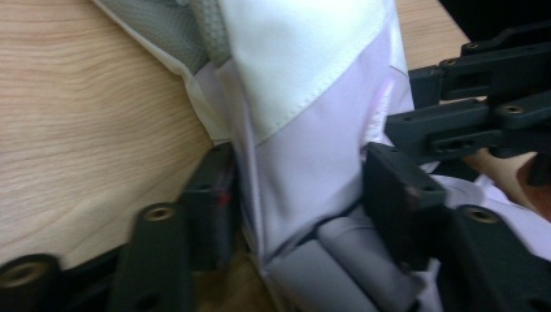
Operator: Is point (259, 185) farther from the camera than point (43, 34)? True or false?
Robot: False.
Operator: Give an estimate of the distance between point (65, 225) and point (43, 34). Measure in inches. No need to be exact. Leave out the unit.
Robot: 3
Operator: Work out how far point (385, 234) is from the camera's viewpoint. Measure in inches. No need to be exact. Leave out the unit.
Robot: 3
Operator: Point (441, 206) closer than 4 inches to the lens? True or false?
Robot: True.
